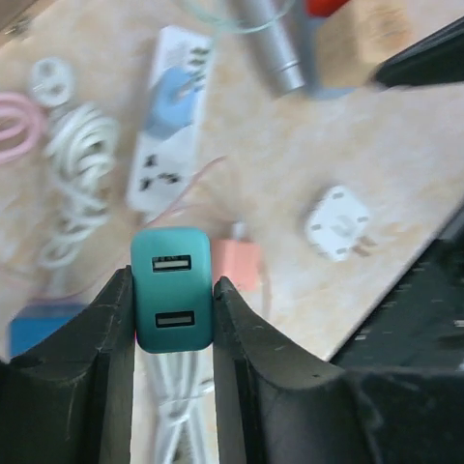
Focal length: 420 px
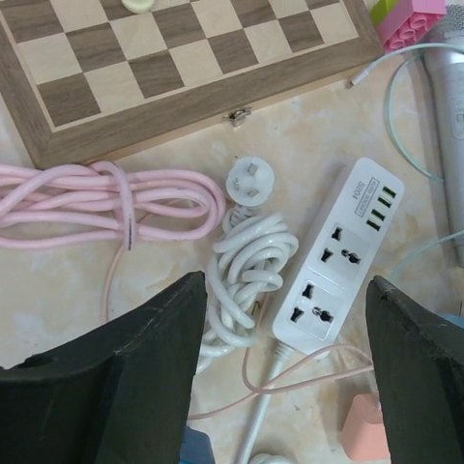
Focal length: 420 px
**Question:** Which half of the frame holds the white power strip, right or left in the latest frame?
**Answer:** Right

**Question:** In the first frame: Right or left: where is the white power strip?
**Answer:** Left

